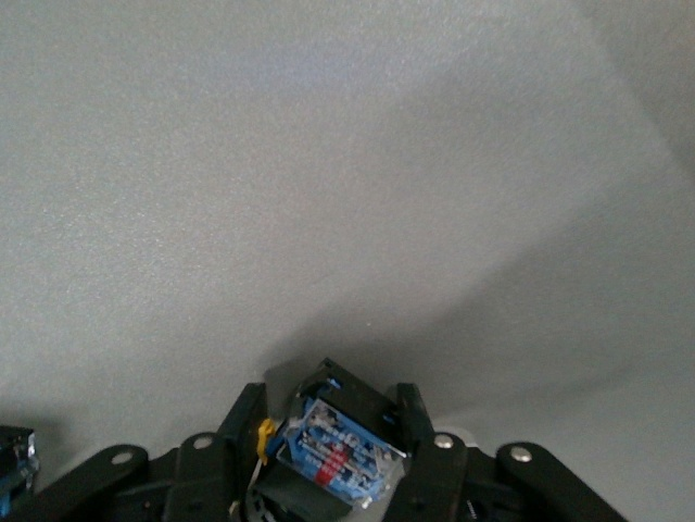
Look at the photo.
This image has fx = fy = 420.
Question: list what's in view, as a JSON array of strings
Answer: ["black gripper fingers", "clear-cased part with blue and red inside", "small yellow piece", "partly visible dark part at left edge", "plain grey surface"]

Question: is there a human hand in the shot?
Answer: No, there's no hand in the shot.

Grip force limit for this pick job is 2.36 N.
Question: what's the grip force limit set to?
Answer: 2.36 N

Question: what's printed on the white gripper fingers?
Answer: fingers are black, no print visible

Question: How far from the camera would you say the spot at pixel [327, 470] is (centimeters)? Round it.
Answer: 13 centimetres

